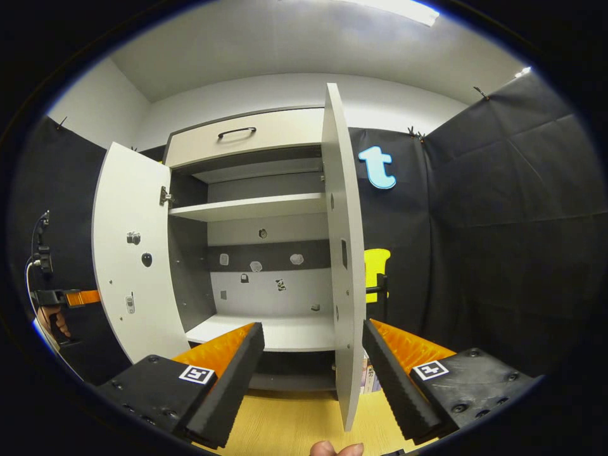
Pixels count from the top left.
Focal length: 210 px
Prompt: Tell me how far it is between point 294,166 and the shoe cabinet at 258,228. (Unit: meters) Just the number.
Response: 0.308

Prompt: How far does the camera sit from the shoe cabinet at 258,228 in meters? Just the number.
Response: 0.801

Prompt: Please tell me the depth of point 248,268 as seen from the camera. (Unit: meters) Just the number.
Response: 0.789

